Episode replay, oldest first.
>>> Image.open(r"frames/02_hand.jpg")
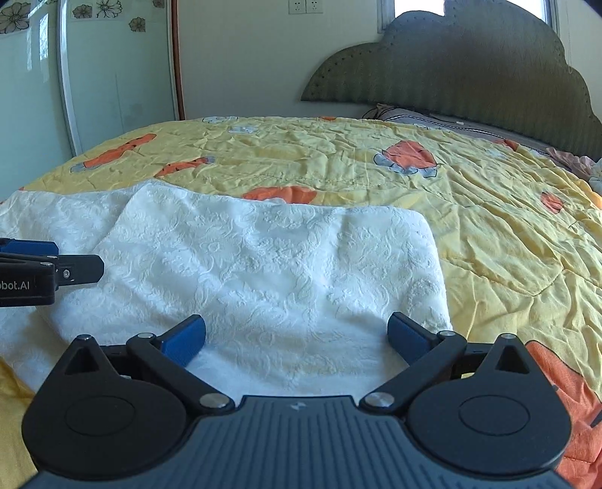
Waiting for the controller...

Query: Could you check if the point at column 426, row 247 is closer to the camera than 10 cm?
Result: Nope
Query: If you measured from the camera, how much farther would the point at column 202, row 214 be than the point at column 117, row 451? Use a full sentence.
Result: Along the optical axis, the point at column 202, row 214 is offset behind the point at column 117, row 451 by 17.9 cm.
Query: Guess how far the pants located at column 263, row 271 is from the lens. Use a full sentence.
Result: Relative to the camera, the pants located at column 263, row 271 sit at a depth of 17.3 cm.
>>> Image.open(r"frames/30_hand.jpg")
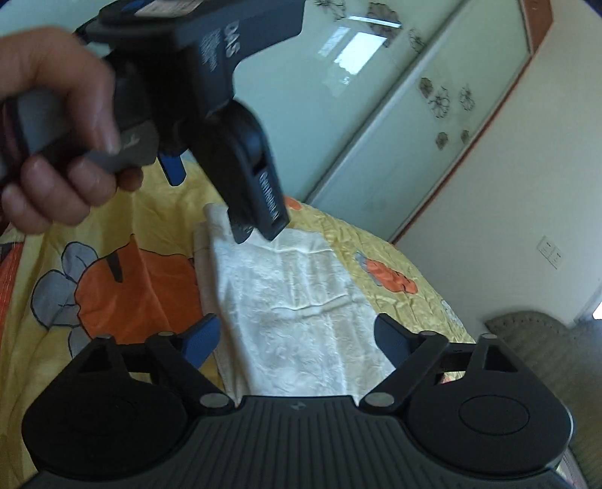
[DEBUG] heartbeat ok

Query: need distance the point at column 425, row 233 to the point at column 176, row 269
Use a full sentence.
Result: The distance of the point at column 425, row 233 from the point at column 176, row 269 is about 160.1 cm.
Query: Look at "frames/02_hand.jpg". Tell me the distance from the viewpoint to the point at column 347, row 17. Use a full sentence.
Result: The point at column 347, row 17 is at a depth of 101.4 cm.
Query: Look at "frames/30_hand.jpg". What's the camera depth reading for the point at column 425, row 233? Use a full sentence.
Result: The point at column 425, row 233 sits 155.6 cm from the camera.
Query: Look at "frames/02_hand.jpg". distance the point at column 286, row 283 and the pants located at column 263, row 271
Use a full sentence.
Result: Between the point at column 286, row 283 and the pants located at column 263, row 271, the distance is 1.8 cm.
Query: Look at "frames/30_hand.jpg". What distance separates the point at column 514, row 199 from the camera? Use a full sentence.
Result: Looking through the camera, the point at column 514, row 199 is about 120.2 cm away.
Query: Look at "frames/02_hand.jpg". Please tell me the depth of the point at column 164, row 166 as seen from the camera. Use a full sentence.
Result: The estimated depth of the point at column 164, row 166 from the camera is 38.6 cm.
